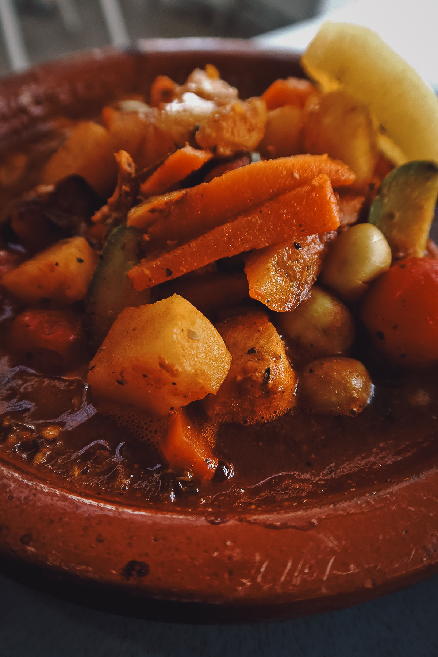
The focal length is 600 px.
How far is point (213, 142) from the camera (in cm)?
18.8
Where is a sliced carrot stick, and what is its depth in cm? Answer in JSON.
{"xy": [230, 196], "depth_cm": 17.3}
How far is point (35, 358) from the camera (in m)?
0.187
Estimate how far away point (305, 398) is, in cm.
17.7
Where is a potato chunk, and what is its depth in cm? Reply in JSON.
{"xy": [160, 357], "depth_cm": 15.4}
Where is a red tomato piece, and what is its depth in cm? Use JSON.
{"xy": [46, 339], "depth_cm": 18.1}
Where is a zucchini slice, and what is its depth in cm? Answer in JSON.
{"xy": [113, 282], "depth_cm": 18.2}
